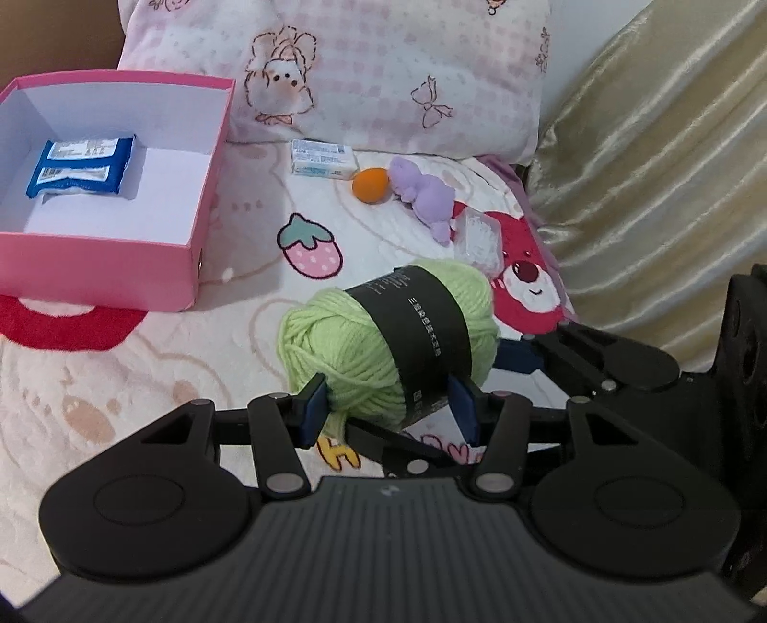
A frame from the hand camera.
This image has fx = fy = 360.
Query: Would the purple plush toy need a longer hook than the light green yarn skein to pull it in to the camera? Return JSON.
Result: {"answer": "yes"}
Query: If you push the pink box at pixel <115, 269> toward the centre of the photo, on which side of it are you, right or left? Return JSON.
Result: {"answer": "left"}
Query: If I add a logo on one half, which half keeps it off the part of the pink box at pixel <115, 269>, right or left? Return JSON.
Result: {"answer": "right"}
